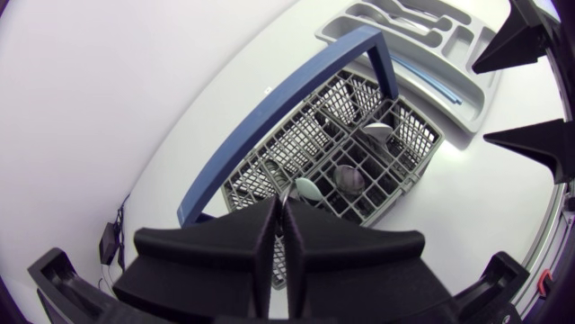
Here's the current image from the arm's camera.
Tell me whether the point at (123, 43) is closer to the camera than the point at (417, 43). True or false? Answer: False
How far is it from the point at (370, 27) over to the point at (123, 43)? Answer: Approximately 62.4 cm
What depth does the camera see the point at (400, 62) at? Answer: Approximately 30.9 cm
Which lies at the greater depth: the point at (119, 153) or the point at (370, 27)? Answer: The point at (119, 153)
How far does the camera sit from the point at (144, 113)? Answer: Approximately 57.0 cm
